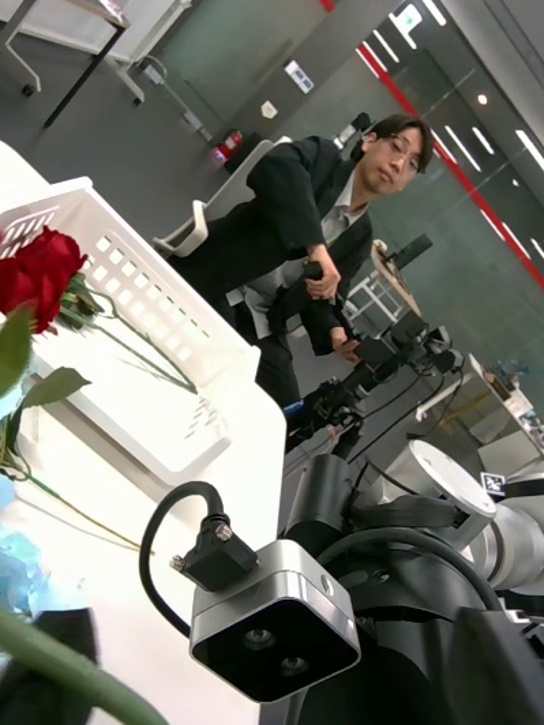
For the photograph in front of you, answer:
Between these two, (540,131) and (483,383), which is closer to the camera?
(540,131)

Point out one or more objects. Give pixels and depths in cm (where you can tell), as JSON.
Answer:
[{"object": "stem", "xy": [74, 680]}, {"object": "white box", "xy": [156, 319], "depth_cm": 82.5}]

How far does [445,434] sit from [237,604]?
5.61 meters

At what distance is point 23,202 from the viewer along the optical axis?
590 mm

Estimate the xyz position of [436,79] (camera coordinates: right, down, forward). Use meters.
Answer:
(1.518, -2.608, 4.861)

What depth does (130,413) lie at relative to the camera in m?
0.69

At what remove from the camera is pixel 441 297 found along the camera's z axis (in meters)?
5.36

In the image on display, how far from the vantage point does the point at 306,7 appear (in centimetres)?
489.5

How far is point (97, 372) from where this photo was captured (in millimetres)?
679

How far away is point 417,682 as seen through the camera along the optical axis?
178 millimetres

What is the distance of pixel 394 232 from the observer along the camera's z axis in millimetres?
5255

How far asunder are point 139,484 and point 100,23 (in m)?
4.42

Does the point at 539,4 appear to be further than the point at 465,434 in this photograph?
No

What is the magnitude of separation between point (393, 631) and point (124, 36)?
5.26 metres

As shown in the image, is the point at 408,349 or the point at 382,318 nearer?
the point at 408,349

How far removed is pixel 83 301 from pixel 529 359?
549.6 cm

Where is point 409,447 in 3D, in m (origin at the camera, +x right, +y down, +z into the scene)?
(0.083, 0.051, 0.321)

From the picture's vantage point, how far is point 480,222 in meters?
5.11
